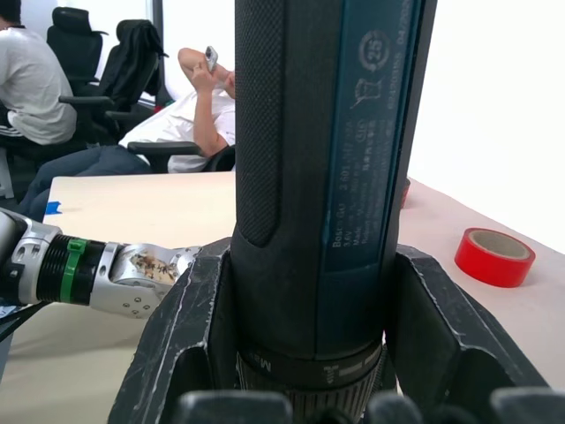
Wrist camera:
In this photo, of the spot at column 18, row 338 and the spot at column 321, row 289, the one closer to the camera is the spot at column 321, row 289.
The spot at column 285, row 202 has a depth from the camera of 61 millimeters.
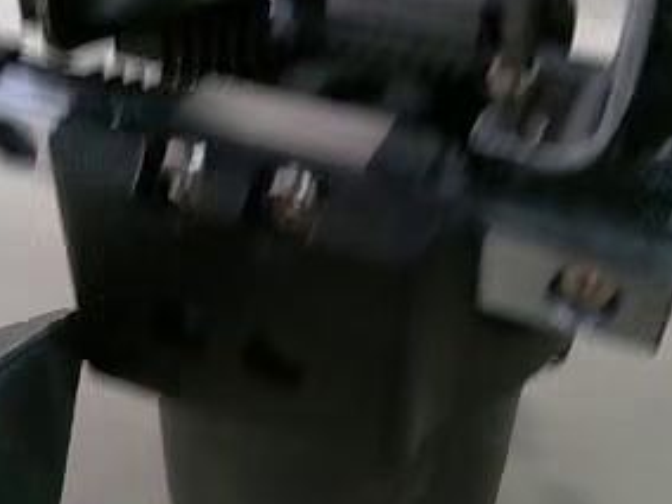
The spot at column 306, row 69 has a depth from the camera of 103 millimeters.
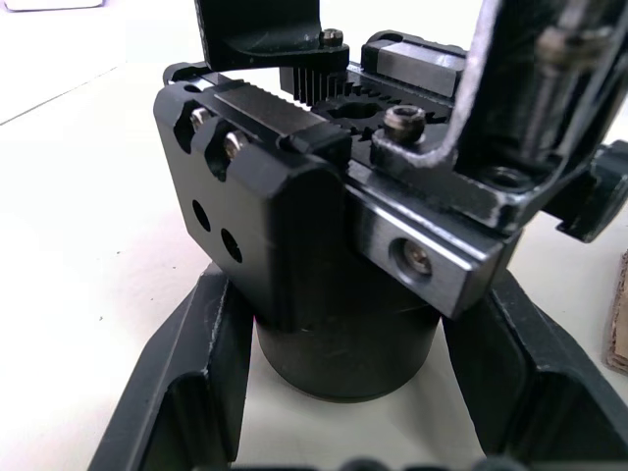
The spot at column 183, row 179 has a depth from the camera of 67 millimeters.
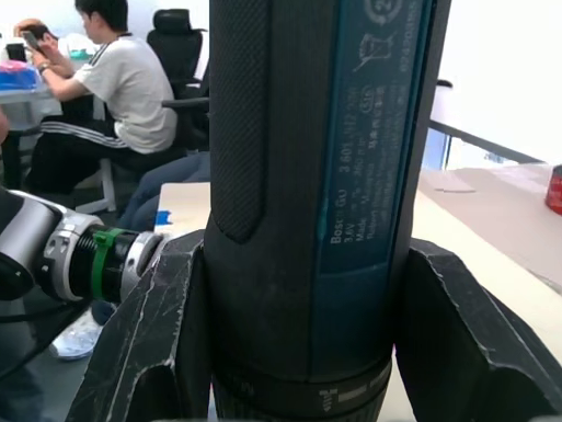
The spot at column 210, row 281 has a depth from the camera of 76 millimeters.
